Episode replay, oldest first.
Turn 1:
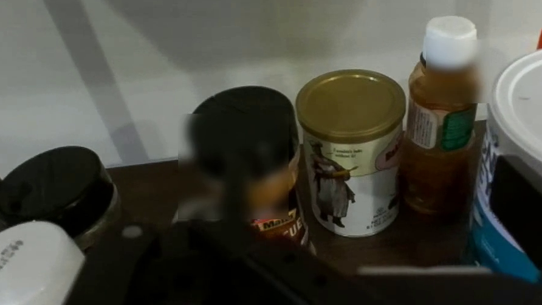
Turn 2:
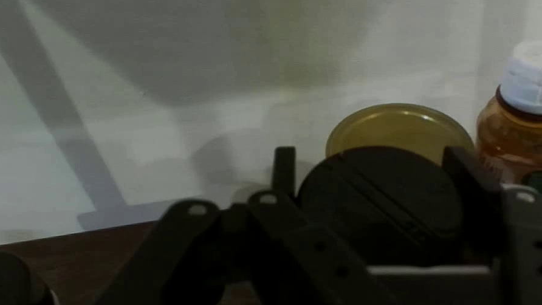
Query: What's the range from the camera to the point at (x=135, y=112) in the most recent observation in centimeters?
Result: 41.4
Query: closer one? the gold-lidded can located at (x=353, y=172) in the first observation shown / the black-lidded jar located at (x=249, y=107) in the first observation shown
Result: black-lidded jar
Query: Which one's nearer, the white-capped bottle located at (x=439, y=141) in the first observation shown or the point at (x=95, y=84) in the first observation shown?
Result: white-capped bottle located at (x=439, y=141) in the first observation shown
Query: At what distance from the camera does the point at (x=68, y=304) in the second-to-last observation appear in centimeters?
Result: 8.8
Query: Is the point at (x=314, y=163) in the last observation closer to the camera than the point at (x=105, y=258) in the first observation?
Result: no
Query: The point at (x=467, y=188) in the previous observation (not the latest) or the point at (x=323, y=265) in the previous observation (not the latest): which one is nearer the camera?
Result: point at (x=323, y=265) in the previous observation (not the latest)
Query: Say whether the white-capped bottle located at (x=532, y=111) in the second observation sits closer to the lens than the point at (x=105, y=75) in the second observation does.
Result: yes
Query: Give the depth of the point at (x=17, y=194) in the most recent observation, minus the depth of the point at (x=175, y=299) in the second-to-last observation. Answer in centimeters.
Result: 35.5
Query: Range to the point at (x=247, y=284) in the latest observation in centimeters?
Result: 29.2
